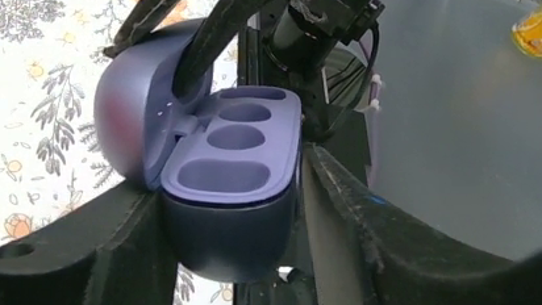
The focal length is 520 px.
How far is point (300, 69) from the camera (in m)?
0.516
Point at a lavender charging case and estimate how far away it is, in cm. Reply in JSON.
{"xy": [217, 154], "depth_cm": 11.0}
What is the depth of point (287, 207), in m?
0.104
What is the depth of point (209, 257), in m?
0.103
